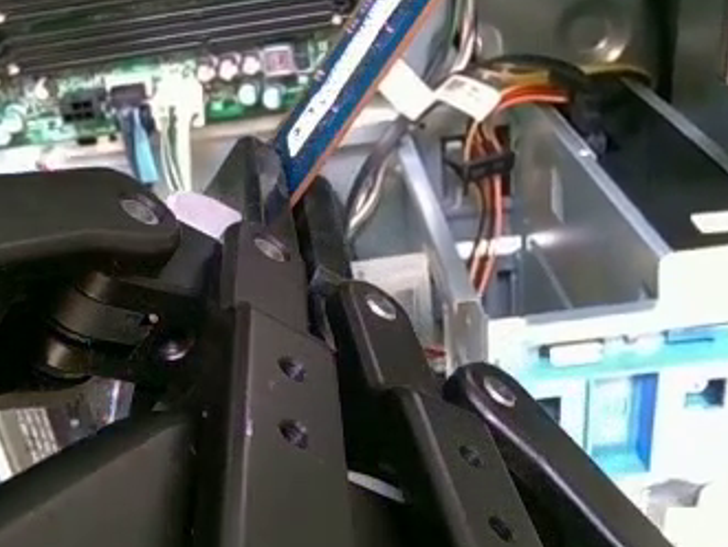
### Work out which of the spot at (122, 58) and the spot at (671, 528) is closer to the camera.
the spot at (671, 528)

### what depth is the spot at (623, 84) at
33.4 centimetres

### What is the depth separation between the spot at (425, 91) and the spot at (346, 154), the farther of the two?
6.0 centimetres

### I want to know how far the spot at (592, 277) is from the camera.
29.4 centimetres

